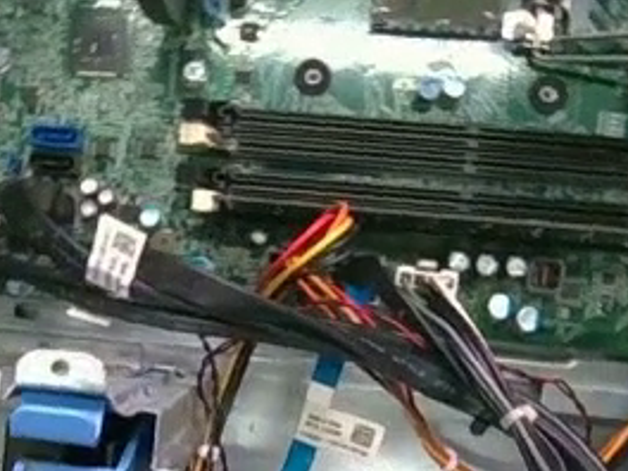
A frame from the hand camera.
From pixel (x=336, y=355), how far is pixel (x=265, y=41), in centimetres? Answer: Best guess: 11.8 centimetres.
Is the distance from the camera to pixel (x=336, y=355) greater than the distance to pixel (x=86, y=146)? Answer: no
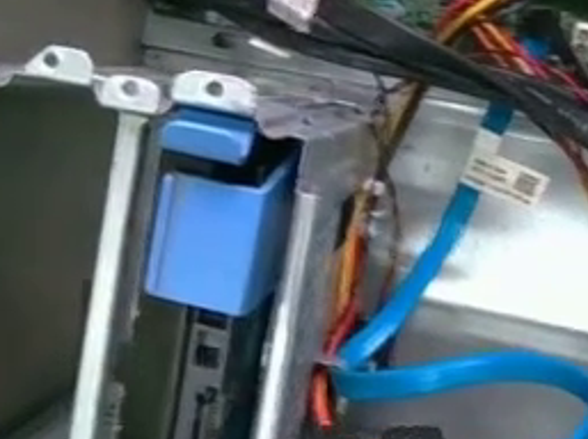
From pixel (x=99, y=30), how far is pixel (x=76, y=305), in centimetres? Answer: Best guess: 10.2 centimetres.
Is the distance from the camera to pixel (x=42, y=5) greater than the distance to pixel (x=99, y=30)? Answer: no
